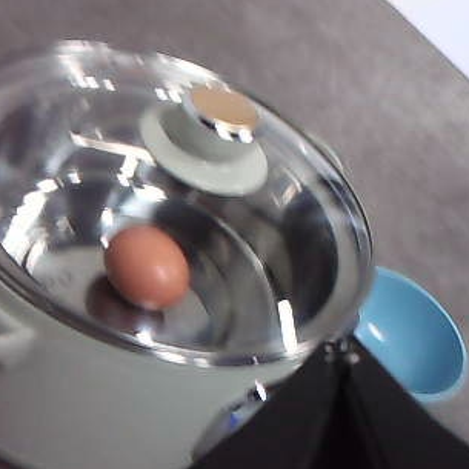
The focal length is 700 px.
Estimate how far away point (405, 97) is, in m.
0.959
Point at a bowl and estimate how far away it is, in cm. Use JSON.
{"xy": [406, 328], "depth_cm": 56.1}
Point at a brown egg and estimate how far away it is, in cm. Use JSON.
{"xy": [146, 263], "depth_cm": 40.3}
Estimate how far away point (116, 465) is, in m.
0.341
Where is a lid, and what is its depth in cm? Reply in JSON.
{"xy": [74, 143], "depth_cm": 43.8}
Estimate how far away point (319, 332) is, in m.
0.366
